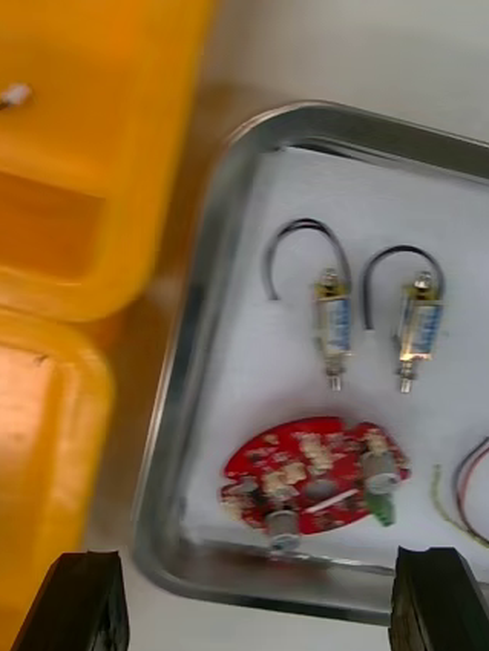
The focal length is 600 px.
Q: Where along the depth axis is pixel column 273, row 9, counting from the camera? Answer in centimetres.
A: approx. 20.5 centimetres
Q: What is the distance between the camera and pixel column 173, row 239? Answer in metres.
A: approx. 0.251 metres
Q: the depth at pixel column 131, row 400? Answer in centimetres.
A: approx. 29.3 centimetres
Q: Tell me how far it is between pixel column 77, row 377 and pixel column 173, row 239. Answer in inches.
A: approx. 3.0 inches
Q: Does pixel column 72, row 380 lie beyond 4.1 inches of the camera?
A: yes
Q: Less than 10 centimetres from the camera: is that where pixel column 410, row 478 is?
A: no
